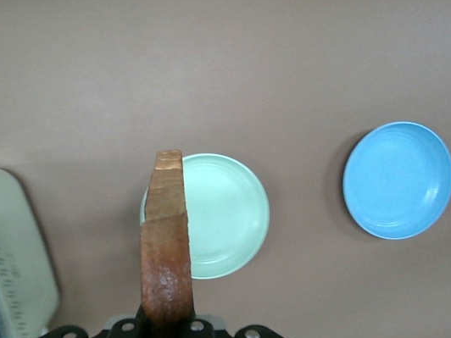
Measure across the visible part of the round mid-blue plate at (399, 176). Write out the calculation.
True size ≈ 19.9 cm
Opposite edges: (398, 122), (398, 239)
Size in pixels = 239 - 122 = 117 px
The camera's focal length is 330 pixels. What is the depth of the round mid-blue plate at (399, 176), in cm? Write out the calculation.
Distance from the camera = focal length · true size / size in pixels = 330 · 19.9 / 117 = 56.1 cm
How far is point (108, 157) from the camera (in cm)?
50.6
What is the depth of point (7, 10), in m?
0.466
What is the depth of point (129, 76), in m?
0.496
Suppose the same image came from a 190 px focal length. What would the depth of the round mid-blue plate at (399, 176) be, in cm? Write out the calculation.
Distance from the camera = focal length · true size / size in pixels = 190 · 19.9 / 117 = 32.3 cm
